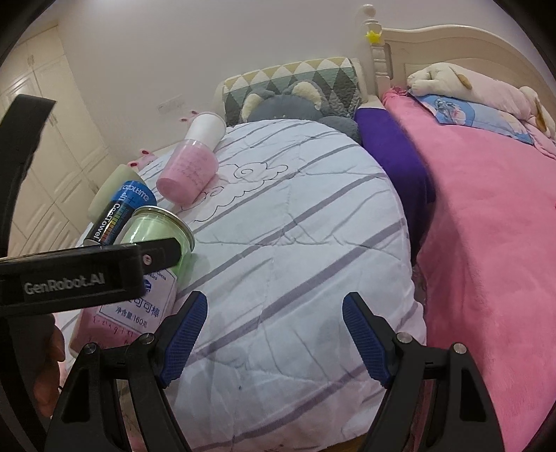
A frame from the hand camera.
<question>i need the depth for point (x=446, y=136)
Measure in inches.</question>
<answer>19 in from the camera.</answer>
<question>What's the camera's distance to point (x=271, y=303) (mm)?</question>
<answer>The camera is 138 mm from point (x=271, y=303).</answer>
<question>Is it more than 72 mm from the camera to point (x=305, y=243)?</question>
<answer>yes</answer>
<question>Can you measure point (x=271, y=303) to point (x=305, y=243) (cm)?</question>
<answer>I get 5 cm.</answer>
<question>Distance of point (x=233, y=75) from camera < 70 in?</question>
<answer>yes</answer>
